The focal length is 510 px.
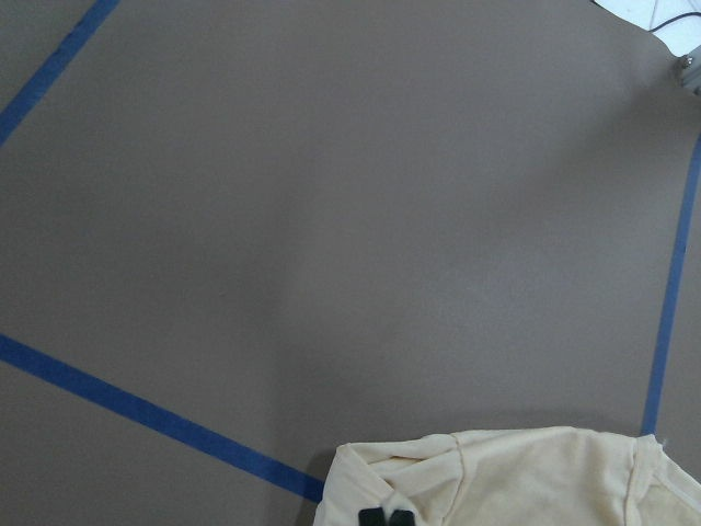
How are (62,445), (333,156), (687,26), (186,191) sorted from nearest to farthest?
(62,445) < (186,191) < (333,156) < (687,26)

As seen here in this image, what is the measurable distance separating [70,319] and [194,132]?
11.6cm

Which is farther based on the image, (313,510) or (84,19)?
(84,19)

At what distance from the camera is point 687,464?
312 millimetres

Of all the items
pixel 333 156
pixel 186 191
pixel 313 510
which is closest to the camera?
pixel 313 510

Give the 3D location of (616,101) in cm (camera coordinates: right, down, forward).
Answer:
(19.7, -12.2, 37.8)

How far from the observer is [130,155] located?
0.27 m

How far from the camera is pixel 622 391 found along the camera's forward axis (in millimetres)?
313

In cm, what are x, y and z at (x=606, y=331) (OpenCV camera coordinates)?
(16.1, 4.1, 32.1)

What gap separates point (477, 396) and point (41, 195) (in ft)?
0.81

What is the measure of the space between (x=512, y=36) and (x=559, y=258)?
165 mm

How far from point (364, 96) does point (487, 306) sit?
14.8 centimetres

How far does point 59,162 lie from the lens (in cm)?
25.5

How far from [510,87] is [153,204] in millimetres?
248

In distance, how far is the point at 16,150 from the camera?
0.25m

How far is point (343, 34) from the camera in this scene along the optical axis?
1.062 ft

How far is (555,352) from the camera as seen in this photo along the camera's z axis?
12.05 inches

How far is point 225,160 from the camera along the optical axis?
0.916 feet

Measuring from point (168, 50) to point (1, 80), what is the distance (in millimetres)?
85

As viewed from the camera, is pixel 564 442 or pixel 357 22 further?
pixel 357 22

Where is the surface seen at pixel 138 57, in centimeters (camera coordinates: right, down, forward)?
(-11.7, -11.5, 28.1)

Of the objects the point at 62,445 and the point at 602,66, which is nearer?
the point at 62,445

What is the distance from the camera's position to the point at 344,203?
29.3 centimetres
